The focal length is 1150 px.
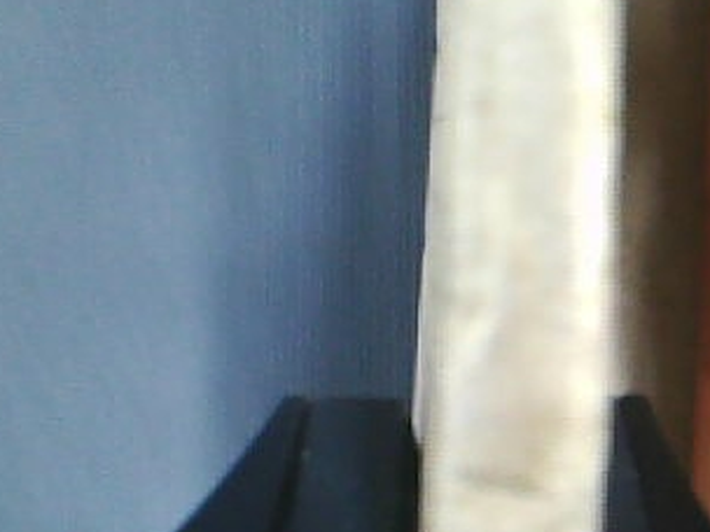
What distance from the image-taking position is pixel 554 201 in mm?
72

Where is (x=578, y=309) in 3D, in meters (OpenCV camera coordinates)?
(0.014, 0.003, 0.073)

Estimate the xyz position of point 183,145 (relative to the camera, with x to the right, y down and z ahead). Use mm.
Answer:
(-42, -30, 289)

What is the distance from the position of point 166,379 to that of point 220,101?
0.227ft

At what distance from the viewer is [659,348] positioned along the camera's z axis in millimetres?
248

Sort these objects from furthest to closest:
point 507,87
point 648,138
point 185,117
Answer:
point 185,117 > point 648,138 > point 507,87

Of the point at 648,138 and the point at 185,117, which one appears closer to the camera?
the point at 648,138

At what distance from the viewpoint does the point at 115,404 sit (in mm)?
290

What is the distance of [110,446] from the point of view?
0.291 meters

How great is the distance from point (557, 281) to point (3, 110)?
24.1 cm

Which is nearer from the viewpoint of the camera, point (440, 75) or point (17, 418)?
point (440, 75)

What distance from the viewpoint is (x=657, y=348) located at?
0.248 metres

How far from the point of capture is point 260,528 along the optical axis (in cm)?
9.0

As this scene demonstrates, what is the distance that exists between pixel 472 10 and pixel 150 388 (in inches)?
9.05

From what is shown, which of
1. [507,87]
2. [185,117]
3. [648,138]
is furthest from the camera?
[185,117]

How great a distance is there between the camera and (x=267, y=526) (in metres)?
0.090

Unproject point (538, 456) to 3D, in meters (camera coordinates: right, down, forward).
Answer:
(0.012, 0.012, 0.076)

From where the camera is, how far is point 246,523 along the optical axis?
0.091 metres

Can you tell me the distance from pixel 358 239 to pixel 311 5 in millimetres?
60

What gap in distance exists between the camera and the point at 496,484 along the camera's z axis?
7.7cm

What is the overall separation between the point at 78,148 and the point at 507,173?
231 millimetres

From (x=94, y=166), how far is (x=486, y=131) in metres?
0.229
